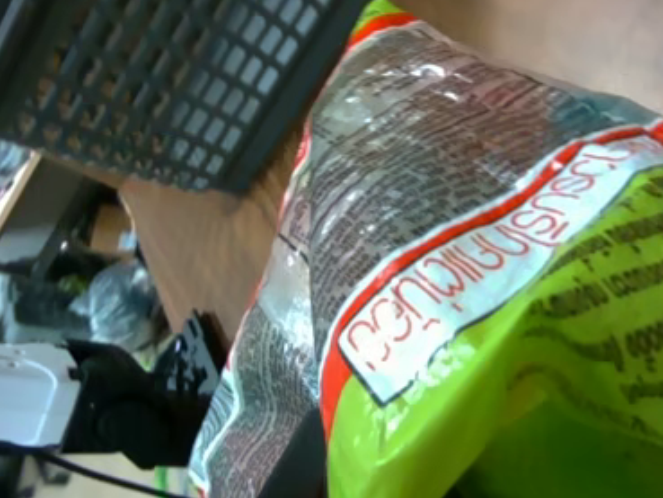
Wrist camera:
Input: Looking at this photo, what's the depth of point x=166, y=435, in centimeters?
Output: 43.1 centimeters
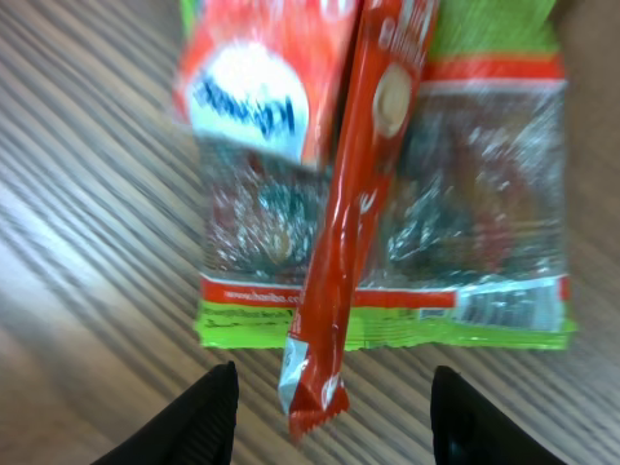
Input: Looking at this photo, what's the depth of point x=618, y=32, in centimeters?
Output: 14.7 centimeters
